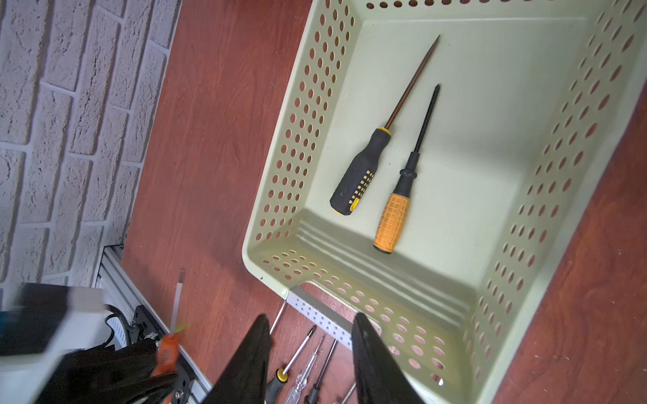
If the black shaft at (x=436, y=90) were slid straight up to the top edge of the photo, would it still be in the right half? Yes
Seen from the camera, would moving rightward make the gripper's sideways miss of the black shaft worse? No
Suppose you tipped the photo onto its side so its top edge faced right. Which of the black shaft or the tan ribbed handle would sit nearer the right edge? The black shaft
